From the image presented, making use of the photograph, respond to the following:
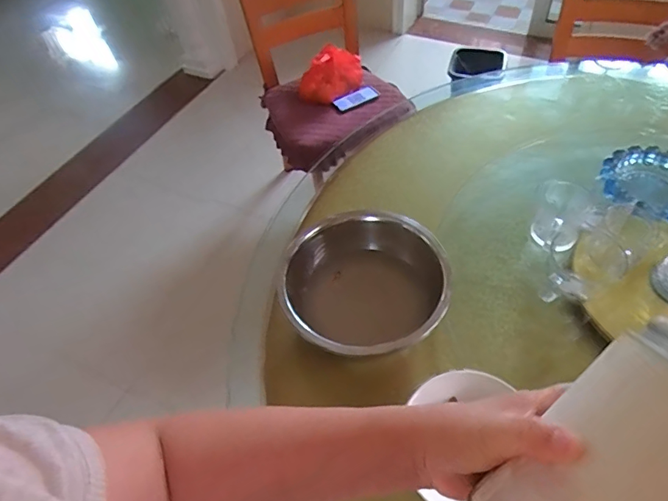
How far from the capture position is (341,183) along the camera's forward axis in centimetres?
95.8

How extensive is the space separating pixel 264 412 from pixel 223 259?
1.639 metres

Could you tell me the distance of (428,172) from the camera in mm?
976

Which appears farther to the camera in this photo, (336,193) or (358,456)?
(336,193)

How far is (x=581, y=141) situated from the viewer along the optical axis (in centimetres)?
101.7

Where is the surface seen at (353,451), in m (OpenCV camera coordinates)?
(0.013, 0.136, 0.317)

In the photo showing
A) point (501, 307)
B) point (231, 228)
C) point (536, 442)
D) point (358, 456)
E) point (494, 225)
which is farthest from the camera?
point (231, 228)

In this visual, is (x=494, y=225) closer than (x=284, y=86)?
Yes

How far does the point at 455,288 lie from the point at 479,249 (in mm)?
106

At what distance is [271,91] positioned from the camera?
1.730 meters

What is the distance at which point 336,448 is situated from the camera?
0.318 meters

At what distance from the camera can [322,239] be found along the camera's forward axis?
30.02 inches

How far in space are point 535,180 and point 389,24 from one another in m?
1.982

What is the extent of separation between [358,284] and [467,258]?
212 millimetres

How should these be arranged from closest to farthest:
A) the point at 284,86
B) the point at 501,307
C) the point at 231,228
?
the point at 501,307 → the point at 284,86 → the point at 231,228

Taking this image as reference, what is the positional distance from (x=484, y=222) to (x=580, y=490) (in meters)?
0.722

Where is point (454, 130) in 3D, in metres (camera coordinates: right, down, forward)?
(0.267, -0.267, 1.026)

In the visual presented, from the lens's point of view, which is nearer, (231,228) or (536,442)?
(536,442)

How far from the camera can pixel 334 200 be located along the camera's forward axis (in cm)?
95.3

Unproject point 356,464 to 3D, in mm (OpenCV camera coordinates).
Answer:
(15, 146, 317)

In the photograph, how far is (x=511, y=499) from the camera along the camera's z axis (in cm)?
25.5

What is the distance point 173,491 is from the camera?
317 mm

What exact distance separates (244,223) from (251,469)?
5.230 ft
